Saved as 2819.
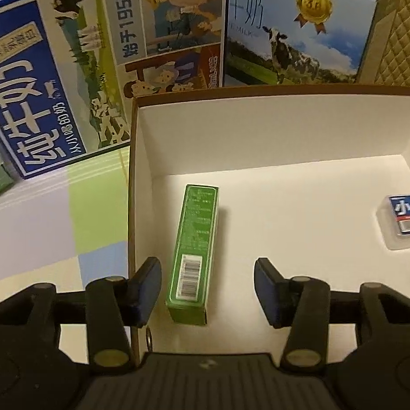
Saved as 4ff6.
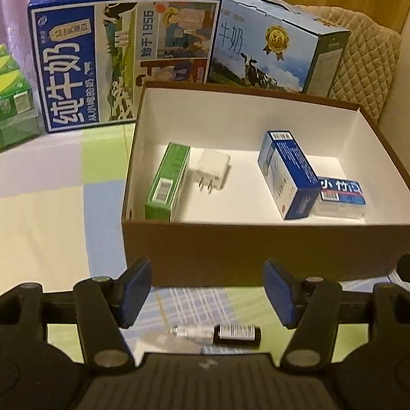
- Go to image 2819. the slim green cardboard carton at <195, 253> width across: 3.1 centimeters
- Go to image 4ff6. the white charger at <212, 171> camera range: 45.8 centimeters
